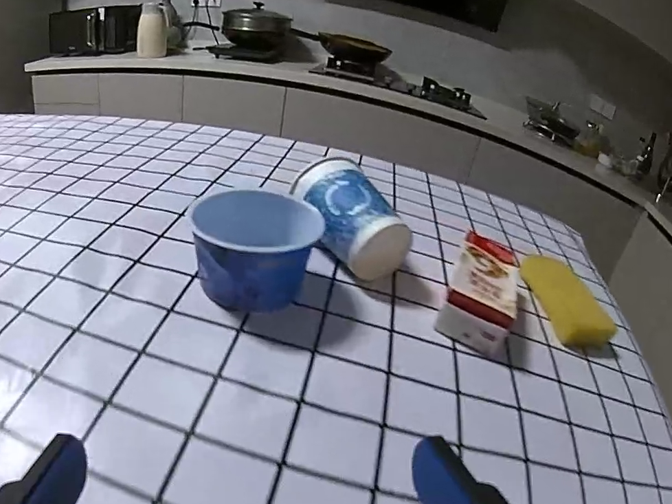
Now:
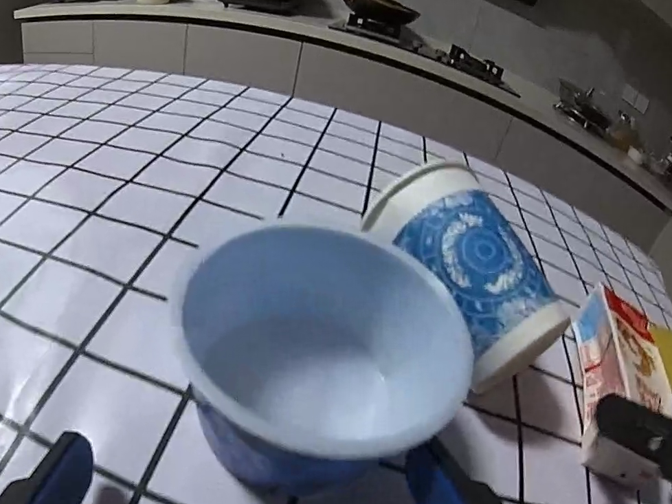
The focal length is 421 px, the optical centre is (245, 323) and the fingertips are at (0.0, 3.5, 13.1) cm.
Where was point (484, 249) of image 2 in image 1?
[348, 196]
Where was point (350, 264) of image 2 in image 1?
[272, 208]
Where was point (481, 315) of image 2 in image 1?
[346, 227]
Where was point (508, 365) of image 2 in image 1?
[363, 250]
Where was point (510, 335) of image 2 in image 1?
[361, 232]
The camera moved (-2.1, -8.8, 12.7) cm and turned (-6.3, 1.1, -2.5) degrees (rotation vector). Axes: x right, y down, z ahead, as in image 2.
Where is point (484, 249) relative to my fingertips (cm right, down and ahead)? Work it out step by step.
In image 1: (348, 196)
Lens distortion: too large to triangulate
Depth by eye: about 14.3 cm
Right of the camera: about 9.3 cm
Down from the camera: about -2.9 cm
Offset = (right, down, depth) - fingertips = (9.3, -2.9, 14.3) - (0.0, 3.5, 13.1) = (9.3, -6.4, 1.2) cm
Is that point where the fingertips would close? no
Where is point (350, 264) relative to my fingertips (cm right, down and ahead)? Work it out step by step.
In image 1: (272, 208)
Lens distortion: small
Corrected for the turn = (272, 208) rotated by (6.3, -1.1, 2.5) degrees = (271, 158)
Disparity in y = 158 - 264 = -106 px
Pixels from centre = 158 - 323 = -165 px
Depth = (focal length * move down - pixels from centre * move ahead) / disparity = (421 * (-8.8) - (-165) * 12.7) / (-106) = (-3704.8 - (-2095.5)) / (-106) = -1609.3 / (-106) = 15.2 cm
Right of the camera: about 3.9 cm
Down from the camera: about -2.2 cm
Offset = (right, down, depth) - fingertips = (3.9, -2.2, 15.2) - (0.0, 3.5, 13.1) = (3.9, -5.7, 2.1) cm
Is that point where the fingertips would close? no
